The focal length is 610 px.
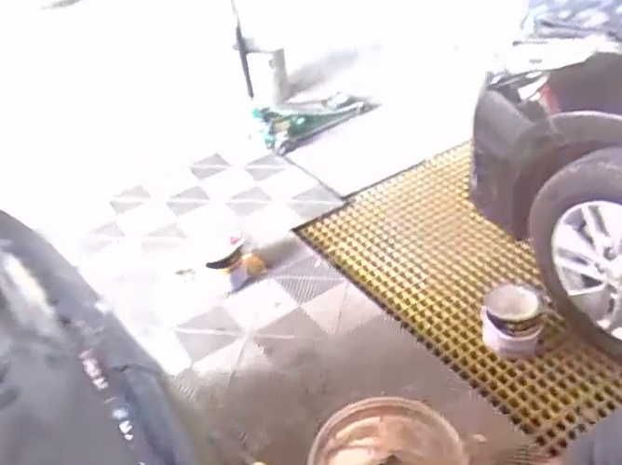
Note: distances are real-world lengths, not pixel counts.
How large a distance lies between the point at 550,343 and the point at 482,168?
0.50m

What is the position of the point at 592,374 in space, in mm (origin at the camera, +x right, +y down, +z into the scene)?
(712, 359, 1540)

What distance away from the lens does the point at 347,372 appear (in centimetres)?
167.1

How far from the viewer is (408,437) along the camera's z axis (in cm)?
126.5

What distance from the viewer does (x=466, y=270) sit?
1.96m

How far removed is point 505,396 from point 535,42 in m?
0.88

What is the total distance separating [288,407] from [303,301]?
43.6 cm

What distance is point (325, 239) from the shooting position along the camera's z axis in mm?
2112

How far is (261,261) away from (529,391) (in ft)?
2.91

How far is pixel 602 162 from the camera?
1357mm

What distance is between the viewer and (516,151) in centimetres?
162.1

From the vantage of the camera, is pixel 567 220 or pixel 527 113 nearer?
pixel 527 113

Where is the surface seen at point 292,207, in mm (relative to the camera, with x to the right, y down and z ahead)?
(-67, -91, 2254)

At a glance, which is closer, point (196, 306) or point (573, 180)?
point (573, 180)

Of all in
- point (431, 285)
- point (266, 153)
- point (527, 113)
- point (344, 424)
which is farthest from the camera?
point (266, 153)

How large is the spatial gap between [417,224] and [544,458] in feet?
2.96

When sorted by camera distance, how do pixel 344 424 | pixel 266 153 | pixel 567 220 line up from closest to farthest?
pixel 344 424 → pixel 567 220 → pixel 266 153

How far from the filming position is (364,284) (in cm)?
195.8

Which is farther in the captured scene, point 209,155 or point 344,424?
point 209,155

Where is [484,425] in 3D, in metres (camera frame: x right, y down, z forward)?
(0.426, 0.474, 1.494)

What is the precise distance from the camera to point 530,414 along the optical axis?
150.9 centimetres

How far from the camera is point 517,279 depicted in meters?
1.88

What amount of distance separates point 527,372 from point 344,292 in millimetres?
596
